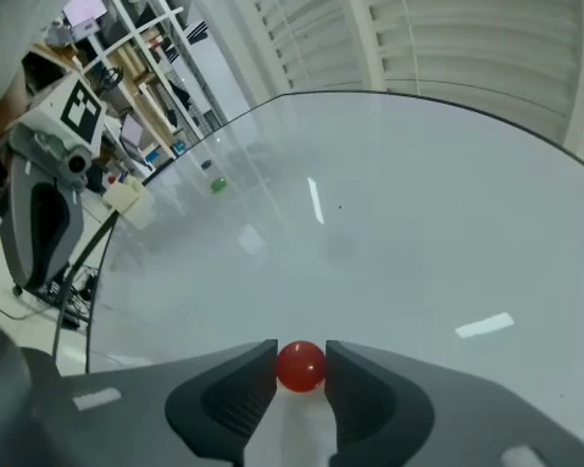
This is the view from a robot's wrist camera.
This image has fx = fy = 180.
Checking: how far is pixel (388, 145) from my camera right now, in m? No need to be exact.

It's about 0.23 meters away.

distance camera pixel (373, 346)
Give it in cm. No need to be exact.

10 centimeters, roughly.

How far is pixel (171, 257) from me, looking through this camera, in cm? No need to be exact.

Pixel (171, 257) sits about 25 centimeters away.

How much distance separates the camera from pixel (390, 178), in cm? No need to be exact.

The depth is 19 centimeters.

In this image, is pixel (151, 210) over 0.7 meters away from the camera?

Nope.

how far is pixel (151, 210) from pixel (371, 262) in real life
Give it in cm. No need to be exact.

Straight line: 51 centimeters.

